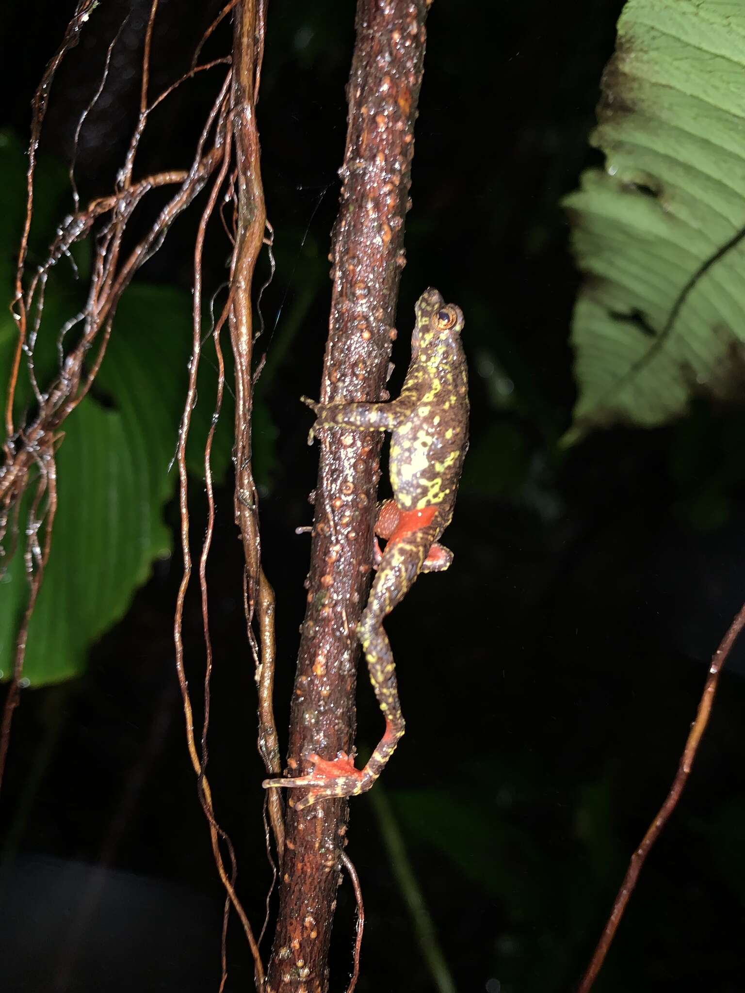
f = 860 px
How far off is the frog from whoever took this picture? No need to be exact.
The frog appears at a camera distance of 0.14 m.
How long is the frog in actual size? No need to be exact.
The longest side of the frog is approximately 0.08 m.
